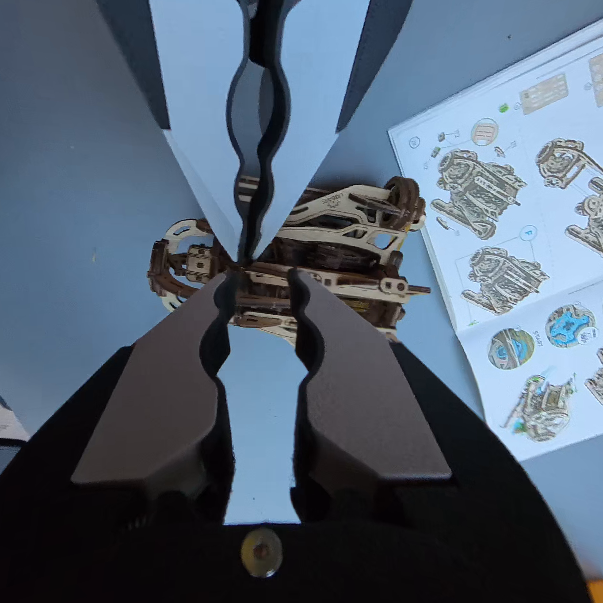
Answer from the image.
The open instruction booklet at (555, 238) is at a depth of 0.25 m.
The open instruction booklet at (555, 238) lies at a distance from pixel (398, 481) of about 0.25 m.
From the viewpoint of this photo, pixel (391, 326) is 0.19 m away.
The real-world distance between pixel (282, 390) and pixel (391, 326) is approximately 0.13 m.
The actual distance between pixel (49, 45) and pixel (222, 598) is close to 0.27 m.
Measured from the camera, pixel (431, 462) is 0.07 m away.
